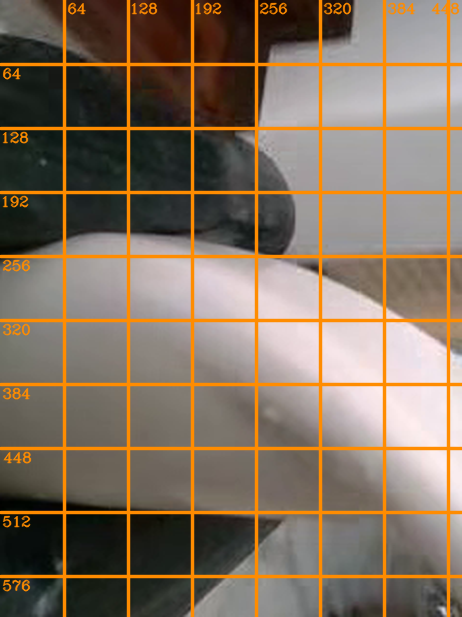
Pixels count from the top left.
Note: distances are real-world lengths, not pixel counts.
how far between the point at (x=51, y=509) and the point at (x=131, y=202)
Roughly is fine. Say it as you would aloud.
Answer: twenty-five millimetres
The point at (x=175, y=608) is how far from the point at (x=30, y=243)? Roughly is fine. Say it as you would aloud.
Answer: thirty-five millimetres
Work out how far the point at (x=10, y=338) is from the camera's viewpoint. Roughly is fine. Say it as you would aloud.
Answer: fifty-nine millimetres
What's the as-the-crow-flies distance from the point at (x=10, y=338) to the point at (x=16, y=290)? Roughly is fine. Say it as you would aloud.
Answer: four millimetres
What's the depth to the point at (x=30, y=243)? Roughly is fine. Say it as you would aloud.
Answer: sixty millimetres
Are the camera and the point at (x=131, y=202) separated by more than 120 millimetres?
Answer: no
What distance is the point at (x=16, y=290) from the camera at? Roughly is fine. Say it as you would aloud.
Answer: fifty-nine millimetres
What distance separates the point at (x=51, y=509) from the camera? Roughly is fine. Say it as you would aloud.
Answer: sixty-four millimetres
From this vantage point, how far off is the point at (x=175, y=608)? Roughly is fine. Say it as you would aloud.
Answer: seventy-one millimetres
